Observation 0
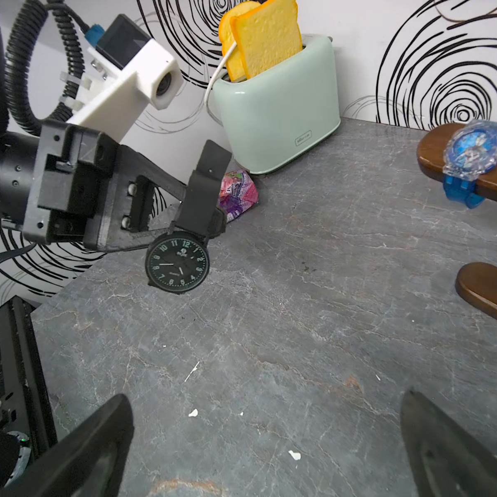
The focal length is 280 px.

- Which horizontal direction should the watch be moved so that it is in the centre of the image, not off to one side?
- left
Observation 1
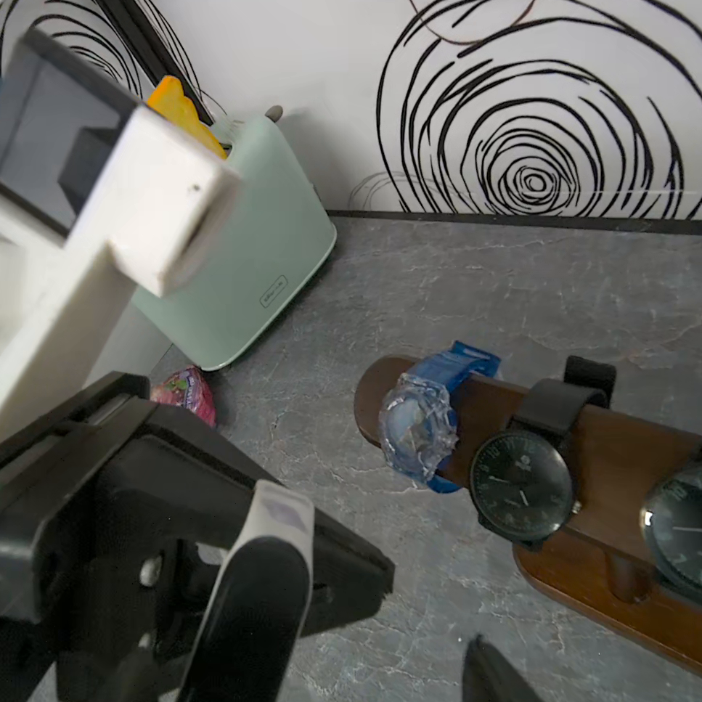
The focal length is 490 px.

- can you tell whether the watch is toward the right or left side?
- left
